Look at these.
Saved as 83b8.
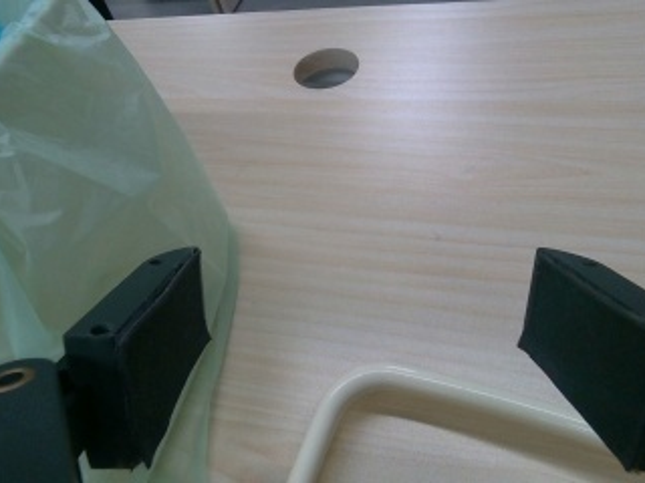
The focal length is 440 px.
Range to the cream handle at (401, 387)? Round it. Its depth is about 19 cm.
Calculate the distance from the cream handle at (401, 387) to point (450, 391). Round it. ~2 cm
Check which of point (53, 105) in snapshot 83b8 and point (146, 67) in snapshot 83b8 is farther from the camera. Point (146, 67) in snapshot 83b8, it's more distant.
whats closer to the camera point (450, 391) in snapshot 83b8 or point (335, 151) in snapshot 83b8 Point (450, 391) in snapshot 83b8, it seems.
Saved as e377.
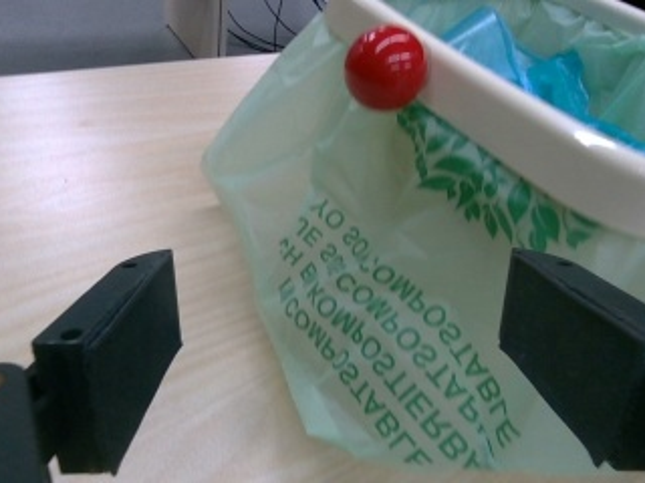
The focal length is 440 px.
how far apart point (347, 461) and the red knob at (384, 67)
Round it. Around 16 cm, point to point.
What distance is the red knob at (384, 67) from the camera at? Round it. Roughly 13 cm from the viewpoint.
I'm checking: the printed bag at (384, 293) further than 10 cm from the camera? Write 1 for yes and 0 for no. 1
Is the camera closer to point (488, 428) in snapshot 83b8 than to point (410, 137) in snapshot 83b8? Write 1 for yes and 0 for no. 1
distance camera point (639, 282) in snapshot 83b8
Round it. 20 cm from the camera.
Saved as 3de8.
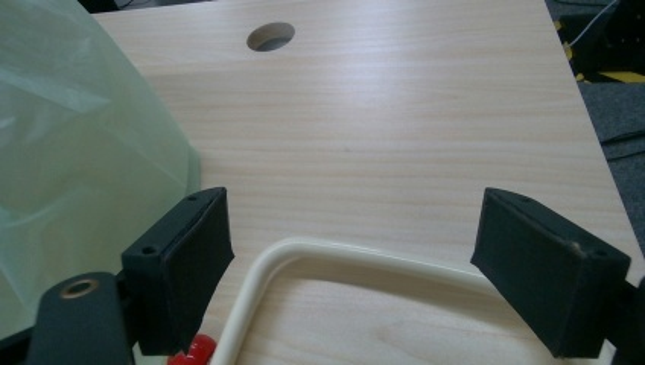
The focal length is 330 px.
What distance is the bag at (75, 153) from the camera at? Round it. Roughly 14 cm from the viewpoint.
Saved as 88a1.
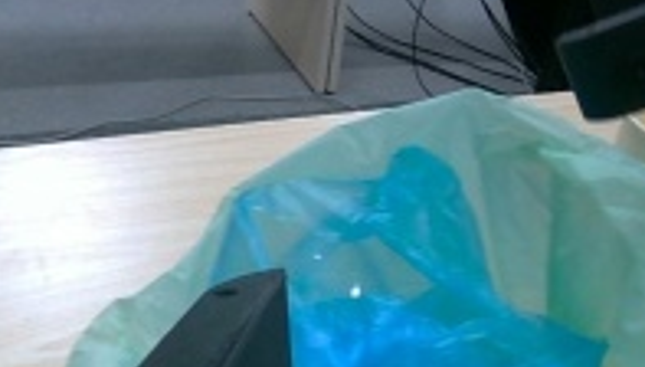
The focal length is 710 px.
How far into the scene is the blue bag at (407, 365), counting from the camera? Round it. Depth: 19 cm.
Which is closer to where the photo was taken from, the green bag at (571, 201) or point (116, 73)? The green bag at (571, 201) sits closer.
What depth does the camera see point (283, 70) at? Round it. Estimated at 204 cm.
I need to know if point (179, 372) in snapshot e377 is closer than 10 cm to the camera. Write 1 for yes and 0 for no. 0
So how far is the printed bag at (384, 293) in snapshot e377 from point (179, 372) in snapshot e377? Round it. Straight line: 11 cm.
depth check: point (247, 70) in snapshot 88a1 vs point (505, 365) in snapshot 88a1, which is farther Point (247, 70) in snapshot 88a1 is the farther one.
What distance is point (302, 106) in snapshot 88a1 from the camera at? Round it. Depth: 189 cm.
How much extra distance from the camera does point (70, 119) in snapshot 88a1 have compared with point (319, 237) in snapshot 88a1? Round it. Something like 147 cm.
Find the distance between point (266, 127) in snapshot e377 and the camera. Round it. 21 cm.
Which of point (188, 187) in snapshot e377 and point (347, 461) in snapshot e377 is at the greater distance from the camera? Point (188, 187) in snapshot e377.
